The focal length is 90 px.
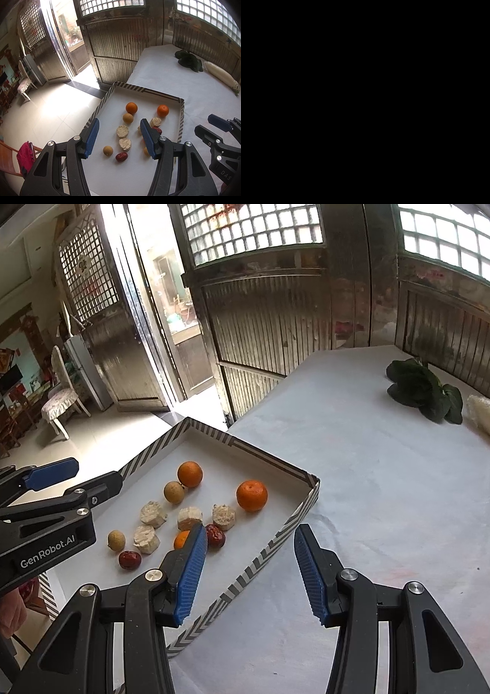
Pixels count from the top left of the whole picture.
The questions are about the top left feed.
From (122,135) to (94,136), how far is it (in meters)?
0.12

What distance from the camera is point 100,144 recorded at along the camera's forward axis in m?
0.21

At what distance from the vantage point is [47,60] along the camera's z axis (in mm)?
1321

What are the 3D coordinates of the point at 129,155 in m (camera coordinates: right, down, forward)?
(0.023, 0.132, 0.186)

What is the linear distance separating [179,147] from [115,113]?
207 millimetres

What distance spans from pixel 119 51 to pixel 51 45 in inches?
50.90

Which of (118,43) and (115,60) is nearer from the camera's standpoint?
(118,43)

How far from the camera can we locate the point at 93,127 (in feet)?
0.32

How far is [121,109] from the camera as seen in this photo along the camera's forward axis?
0.27m

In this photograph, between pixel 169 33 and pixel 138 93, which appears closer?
pixel 138 93

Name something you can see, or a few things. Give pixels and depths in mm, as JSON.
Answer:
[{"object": "striped-edged tray", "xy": [181, 119], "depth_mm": 197}]

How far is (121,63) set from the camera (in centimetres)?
90.3

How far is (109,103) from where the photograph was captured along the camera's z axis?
0.28m

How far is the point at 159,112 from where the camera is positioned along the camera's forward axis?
226 millimetres

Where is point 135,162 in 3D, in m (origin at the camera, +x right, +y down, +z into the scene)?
(0.036, 0.145, 0.174)

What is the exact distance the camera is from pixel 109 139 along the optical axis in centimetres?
21.6

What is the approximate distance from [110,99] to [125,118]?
0.298 feet
